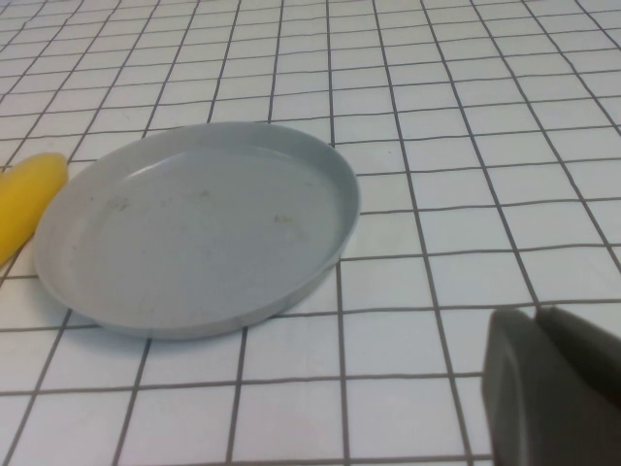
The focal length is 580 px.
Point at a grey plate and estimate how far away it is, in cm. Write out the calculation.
Pixel: (194, 227)
Edges: (33, 252), (359, 211)
Size in the image = sqrt((359 - 33)^2 + (252 - 211)^2) = 329 px
True size ≈ 17.6 cm
Depth = focal length * true size / size in the image = 580 * 17.6 / 329 = 31.0 cm
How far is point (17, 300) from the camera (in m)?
0.31
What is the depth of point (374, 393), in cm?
25.0
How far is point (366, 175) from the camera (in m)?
0.37
